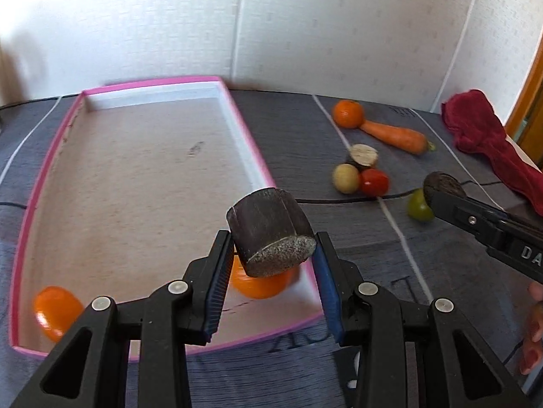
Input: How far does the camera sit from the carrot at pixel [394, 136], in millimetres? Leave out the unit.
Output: 303
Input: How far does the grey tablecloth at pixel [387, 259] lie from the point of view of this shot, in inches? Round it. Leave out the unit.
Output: 7
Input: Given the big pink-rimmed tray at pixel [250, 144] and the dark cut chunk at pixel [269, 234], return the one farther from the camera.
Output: big pink-rimmed tray
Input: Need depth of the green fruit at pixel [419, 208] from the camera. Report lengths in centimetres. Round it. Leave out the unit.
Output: 21
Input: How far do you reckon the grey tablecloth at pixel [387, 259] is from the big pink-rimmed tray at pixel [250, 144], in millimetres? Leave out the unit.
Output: 149
